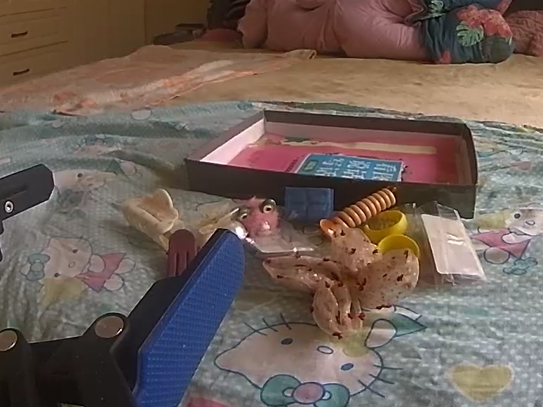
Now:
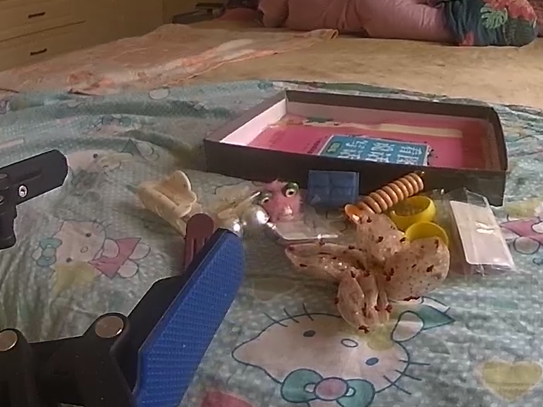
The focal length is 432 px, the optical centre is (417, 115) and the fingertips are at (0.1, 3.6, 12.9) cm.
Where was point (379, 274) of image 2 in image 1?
[352, 285]
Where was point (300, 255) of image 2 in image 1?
[277, 267]
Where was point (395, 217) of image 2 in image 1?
[368, 230]
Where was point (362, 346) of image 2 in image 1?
[337, 352]
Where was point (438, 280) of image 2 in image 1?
[408, 289]
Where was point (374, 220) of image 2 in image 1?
[348, 234]
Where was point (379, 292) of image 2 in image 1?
[352, 301]
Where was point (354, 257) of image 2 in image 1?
[329, 269]
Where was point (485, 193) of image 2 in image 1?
[456, 206]
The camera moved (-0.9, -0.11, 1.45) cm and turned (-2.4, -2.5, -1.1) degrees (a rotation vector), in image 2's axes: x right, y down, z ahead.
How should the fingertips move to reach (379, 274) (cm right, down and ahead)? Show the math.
Same point in image 1: (352, 285)
Lens distortion: too large to triangulate
Depth ≈ 26.5 cm
Right of the camera ≈ -2.5 cm
Down from the camera ≈ 10.3 cm
From the fingertips = (right, down, depth) − fingertips = (-2.5, 10.3, 26.5) − (0.1, 3.6, 12.9) = (-2.6, 6.7, 13.6) cm
Between the fingers? no
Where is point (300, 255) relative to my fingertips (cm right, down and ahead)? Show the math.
Same point in image 1: (277, 267)
Lens distortion: too large to triangulate
Depth ≈ 27.2 cm
Right of the camera ≈ -7.9 cm
Down from the camera ≈ 9.4 cm
From the fingertips = (right, down, depth) − fingertips = (-7.9, 9.4, 27.2) − (0.1, 3.6, 12.9) = (-8.0, 5.8, 14.3) cm
Between the fingers? no
